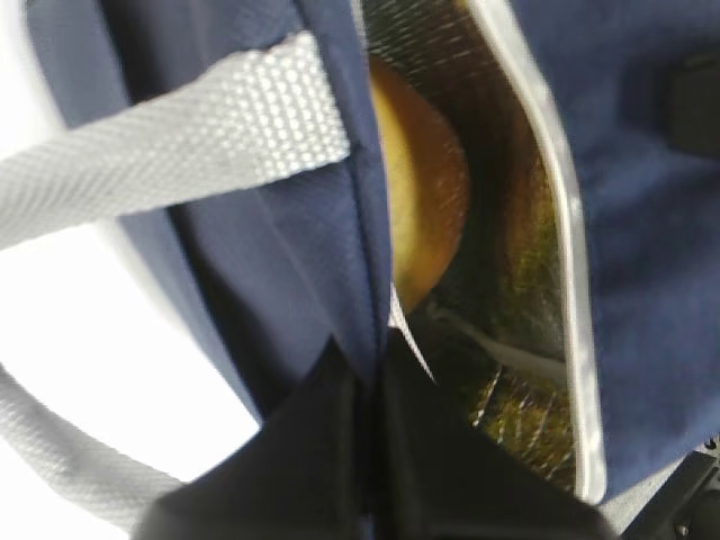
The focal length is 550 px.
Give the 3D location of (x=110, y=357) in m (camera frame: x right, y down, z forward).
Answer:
(-0.129, 0.055, 0.288)

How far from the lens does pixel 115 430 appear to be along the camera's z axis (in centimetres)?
28.9

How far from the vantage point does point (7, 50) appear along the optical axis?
0.872 ft

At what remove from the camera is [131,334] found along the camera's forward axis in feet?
0.960

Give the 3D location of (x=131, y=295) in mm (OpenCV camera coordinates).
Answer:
(-120, 23, 293)

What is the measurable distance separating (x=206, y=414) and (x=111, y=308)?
78mm

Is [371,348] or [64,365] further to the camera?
[64,365]

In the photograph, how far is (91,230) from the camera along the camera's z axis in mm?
284

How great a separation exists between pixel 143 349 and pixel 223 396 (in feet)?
0.168

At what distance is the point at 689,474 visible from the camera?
0.517 m

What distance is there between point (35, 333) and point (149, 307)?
53mm

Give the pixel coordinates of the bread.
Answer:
(422, 215)

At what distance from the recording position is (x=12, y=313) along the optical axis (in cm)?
27.0

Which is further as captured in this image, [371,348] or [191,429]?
[191,429]

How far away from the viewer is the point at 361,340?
0.101 metres

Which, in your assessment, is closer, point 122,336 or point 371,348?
point 371,348

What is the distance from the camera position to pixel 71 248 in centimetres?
28.1

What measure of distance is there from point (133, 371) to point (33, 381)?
0.045m
